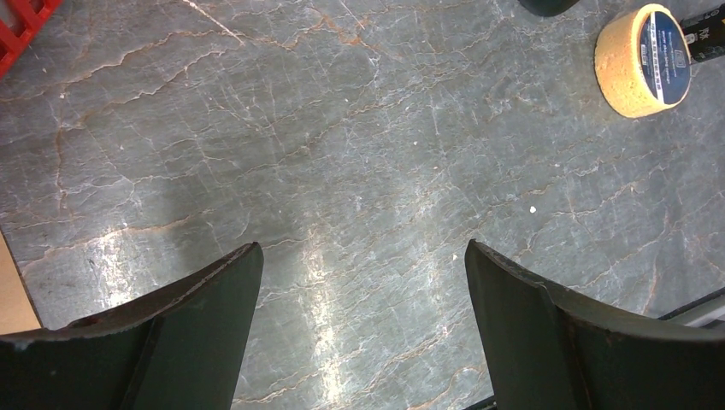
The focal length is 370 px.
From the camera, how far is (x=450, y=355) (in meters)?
0.294

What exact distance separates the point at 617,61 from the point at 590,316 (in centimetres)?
39.0

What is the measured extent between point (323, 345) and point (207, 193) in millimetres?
125

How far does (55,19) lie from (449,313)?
12.30 inches

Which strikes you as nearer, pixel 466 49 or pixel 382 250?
pixel 382 250

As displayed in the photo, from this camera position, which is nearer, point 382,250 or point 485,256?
point 485,256

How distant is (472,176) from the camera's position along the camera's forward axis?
1.016 feet

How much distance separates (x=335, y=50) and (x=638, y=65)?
0.975 ft

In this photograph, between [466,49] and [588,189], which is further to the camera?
[588,189]

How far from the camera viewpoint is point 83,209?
0.642 ft

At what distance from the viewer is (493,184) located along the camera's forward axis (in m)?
0.319

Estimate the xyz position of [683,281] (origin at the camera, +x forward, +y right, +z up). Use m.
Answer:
(0.445, 0.383, -0.092)

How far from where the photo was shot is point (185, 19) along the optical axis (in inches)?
8.67

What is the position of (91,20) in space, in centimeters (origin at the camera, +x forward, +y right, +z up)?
(20.0, -15.2, 10.2)

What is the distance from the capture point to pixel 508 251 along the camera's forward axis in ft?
1.062

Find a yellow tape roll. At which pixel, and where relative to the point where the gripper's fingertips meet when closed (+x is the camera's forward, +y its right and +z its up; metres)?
(640, 63), offset (0.202, 0.264, 0.156)

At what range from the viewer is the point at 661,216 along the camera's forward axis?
16.89 inches

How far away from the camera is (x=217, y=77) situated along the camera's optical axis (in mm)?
227
